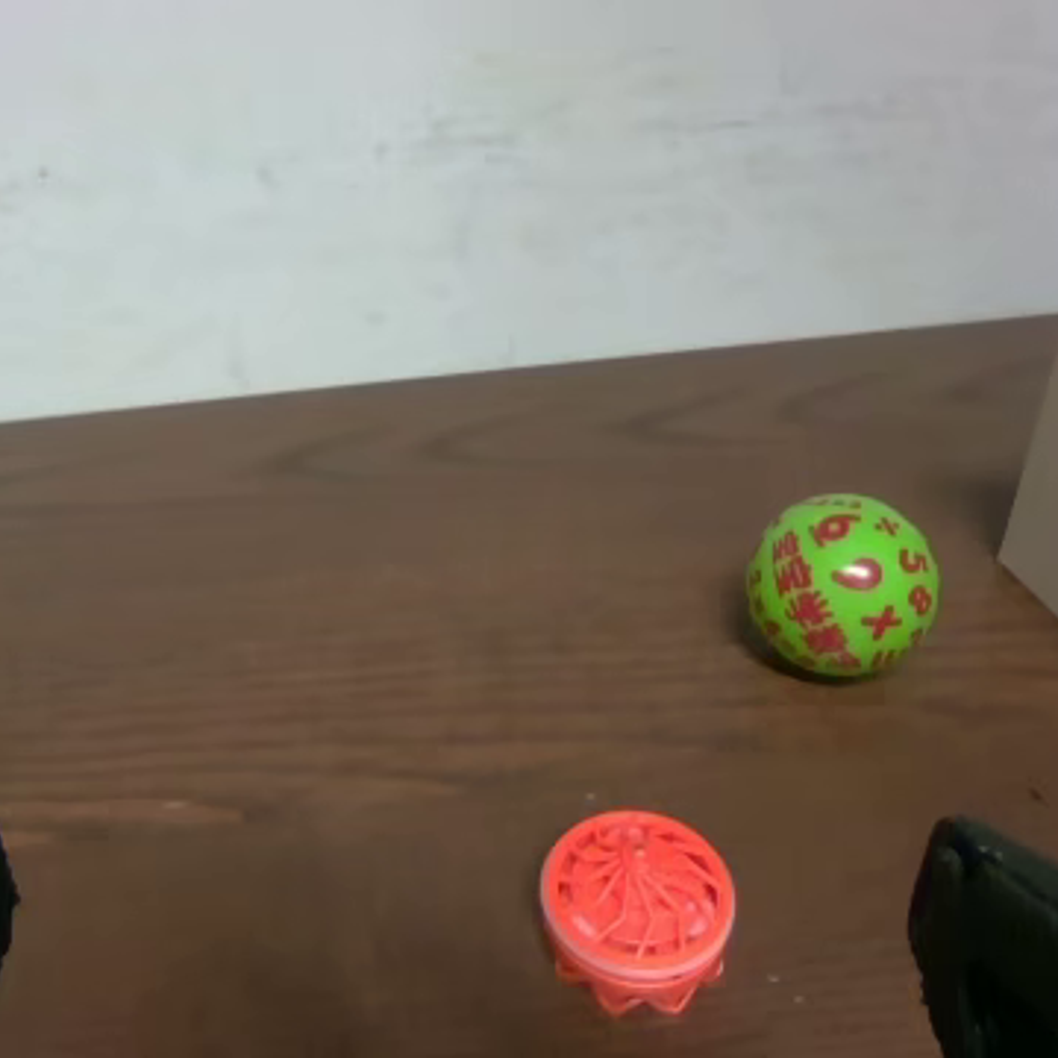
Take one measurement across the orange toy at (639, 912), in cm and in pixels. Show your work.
True size ≈ 5.0 cm
Endpoints: (545, 912), (733, 912)
Apparent size = 733 - 545 = 188 px
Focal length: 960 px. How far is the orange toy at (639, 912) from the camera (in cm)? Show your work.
Distance = focal length × true size / apparent size = 960 × 5.0 / 188 = 25.5 cm
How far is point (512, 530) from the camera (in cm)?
45.9
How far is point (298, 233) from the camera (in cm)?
54.7
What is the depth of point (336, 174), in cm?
53.2
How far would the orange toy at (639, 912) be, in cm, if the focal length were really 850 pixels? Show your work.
Distance = focal length × true size / apparent size = 850 × 5.0 / 188 = 22.6 cm
